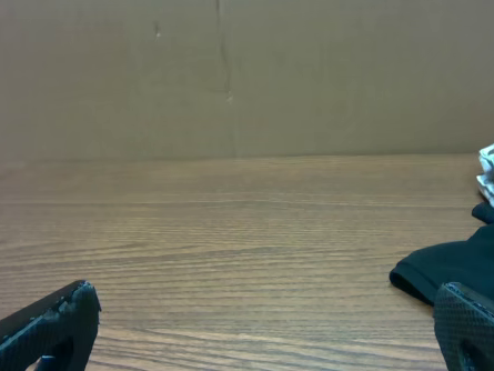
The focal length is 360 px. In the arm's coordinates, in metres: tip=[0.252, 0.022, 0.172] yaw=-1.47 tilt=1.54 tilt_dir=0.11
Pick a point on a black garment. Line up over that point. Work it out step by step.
Black garment: pixel (492, 261)
Going straight down, the gripper lands: below the picture
Offset right in the picture ~ 0.205 m
Offset up in the picture ~ 0.200 m
Picture right, in the arm's axes = (cos(yaw), sin(yaw)) = (cos(-1.47), sin(-1.47)) = (0.101, -0.995)
Picture up, in the arm's axes = (-sin(yaw), cos(yaw)) = (0.995, 0.101)
Move = offset right * picture right + offset up * picture up = 0.205 * (0.101, -0.995) + 0.200 * (0.995, 0.101) = (0.220, -0.184) m
Target = tip + move = (0.252, 0.022) + (0.220, -0.184) = (0.472, -0.162) m
Length of the move = sqrt(0.220**2 + (-0.184)**2) = 0.287 m
Lined up before the move (within 0.02 m)? 0.287 >= 0.02, so no
